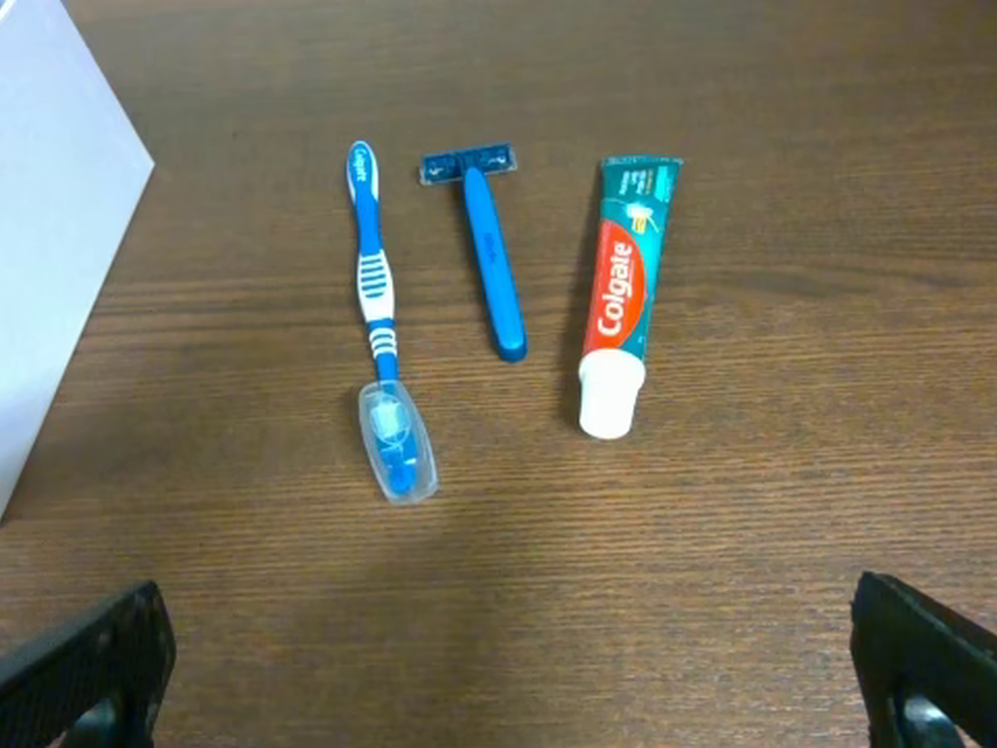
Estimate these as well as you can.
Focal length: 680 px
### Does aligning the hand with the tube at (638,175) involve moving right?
yes

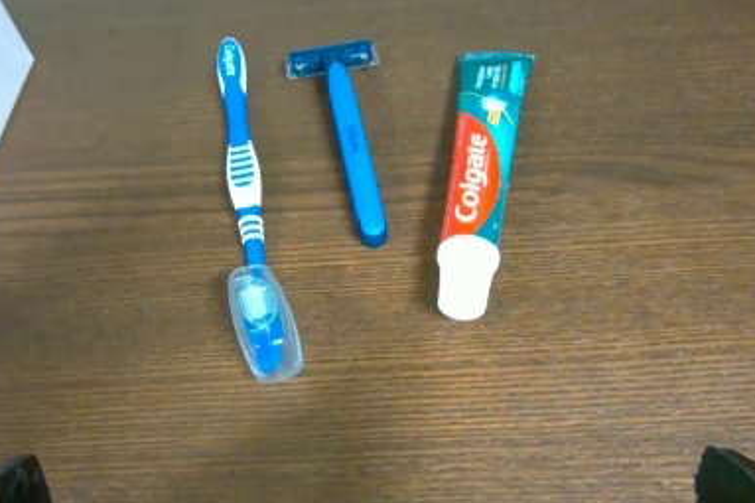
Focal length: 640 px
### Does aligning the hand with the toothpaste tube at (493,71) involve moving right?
yes

